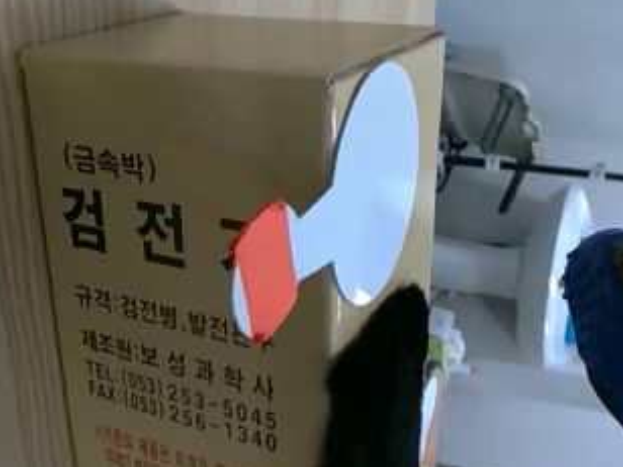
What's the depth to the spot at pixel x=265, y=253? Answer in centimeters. I'd say 17.3 cm.
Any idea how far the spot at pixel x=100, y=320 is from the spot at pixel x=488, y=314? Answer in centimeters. ~230.1 cm
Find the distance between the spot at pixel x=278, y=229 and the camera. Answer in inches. Looks like 6.9 in.
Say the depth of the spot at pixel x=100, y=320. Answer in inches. I'd say 10.0 in.
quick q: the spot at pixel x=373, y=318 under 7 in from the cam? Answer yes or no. no
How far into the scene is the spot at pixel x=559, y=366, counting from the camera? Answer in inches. Roughly 92.2 in.
